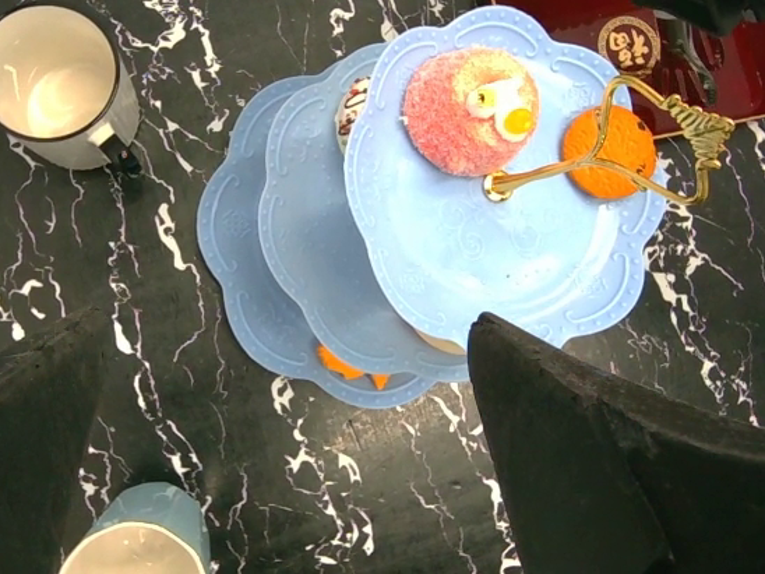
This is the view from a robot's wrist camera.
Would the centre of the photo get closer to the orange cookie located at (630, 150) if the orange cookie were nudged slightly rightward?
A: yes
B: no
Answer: B
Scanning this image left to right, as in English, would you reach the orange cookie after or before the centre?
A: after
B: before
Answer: A
